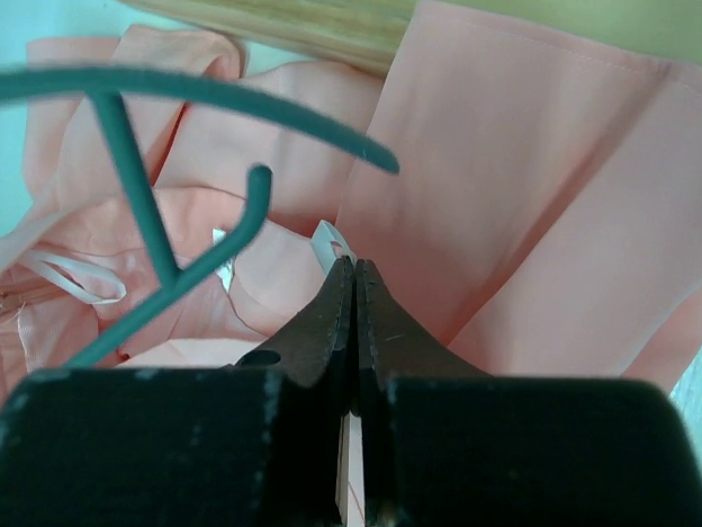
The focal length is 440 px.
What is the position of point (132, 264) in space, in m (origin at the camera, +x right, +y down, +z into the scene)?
(-0.137, 0.001, 0.274)

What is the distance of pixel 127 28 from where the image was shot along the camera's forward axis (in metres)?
0.39

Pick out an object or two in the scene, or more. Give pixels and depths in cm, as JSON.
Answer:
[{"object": "skirt", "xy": [519, 163], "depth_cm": 17.5}]

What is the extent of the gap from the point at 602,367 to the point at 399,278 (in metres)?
0.09

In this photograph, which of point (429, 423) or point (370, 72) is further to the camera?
point (370, 72)

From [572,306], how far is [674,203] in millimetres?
49

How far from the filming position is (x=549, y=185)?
6.65 inches

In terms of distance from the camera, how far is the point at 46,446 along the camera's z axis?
0.04 meters

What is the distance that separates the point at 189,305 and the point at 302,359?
21.5cm

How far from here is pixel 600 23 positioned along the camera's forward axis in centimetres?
23.3

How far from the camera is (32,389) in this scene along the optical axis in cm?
3.9

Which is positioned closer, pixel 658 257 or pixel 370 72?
pixel 658 257

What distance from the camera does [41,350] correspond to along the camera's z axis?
0.25 metres

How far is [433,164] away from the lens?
0.630 feet

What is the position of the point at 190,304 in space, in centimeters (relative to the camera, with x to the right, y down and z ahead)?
(-9.6, 2.5, 26.3)

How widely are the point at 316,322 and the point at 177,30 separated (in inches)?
13.94

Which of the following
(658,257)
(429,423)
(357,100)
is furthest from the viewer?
(357,100)

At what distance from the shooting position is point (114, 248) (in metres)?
0.27
